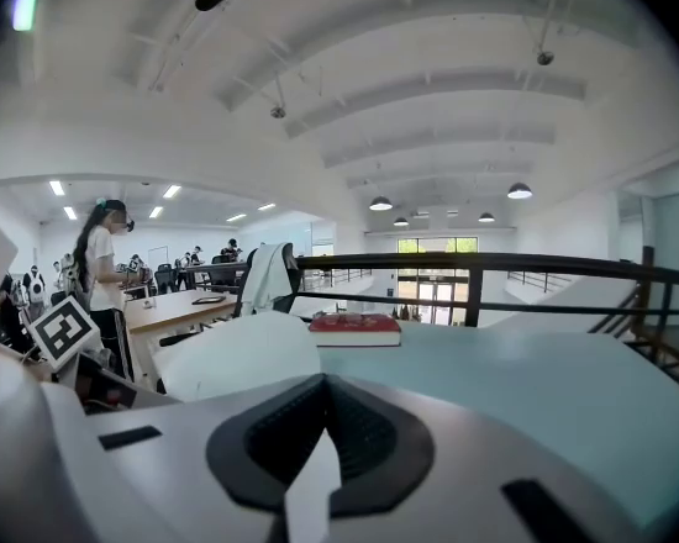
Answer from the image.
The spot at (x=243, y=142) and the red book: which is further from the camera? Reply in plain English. The spot at (x=243, y=142).
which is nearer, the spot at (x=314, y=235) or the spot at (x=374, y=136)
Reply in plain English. That's the spot at (x=374, y=136).
